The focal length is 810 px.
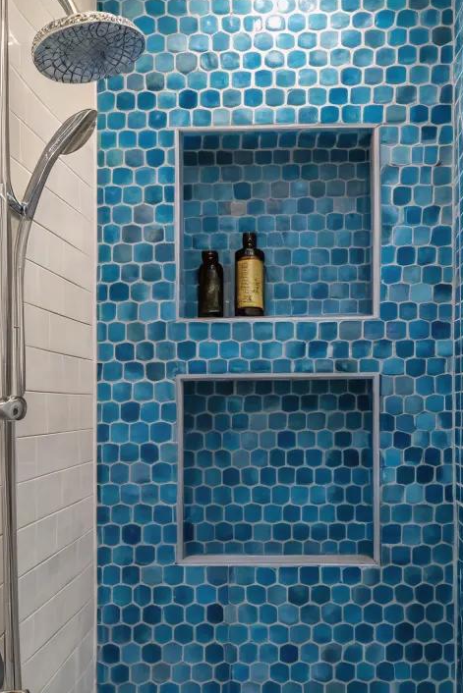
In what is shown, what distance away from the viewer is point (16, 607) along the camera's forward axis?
3.81 ft

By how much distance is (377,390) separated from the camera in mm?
1832

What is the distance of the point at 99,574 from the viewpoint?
1.83m

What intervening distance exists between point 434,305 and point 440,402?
0.73 ft

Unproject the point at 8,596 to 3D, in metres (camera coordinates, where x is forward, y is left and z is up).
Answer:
(1.15, 0.32, -0.36)

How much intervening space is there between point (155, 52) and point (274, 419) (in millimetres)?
880

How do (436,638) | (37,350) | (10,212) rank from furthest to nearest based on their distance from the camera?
(436,638)
(37,350)
(10,212)

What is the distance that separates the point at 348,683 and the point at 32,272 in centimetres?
112

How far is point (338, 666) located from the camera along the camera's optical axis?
5.81ft

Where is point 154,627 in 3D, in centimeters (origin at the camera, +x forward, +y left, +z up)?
(181, 17, -64)

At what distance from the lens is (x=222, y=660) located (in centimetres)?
179

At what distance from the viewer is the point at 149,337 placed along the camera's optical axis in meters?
1.88

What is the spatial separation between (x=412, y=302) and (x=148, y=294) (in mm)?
599

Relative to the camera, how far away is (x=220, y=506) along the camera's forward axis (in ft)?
6.35

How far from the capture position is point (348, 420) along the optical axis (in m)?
1.94

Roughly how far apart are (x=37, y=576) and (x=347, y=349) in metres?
0.83

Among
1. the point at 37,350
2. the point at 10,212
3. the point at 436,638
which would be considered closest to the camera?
the point at 10,212

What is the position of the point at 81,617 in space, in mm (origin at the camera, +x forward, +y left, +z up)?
(1692, 317, -577)

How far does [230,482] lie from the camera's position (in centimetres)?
194

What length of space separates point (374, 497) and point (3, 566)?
36.4 inches

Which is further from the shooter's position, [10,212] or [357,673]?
[357,673]

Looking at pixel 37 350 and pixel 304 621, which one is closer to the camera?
pixel 37 350
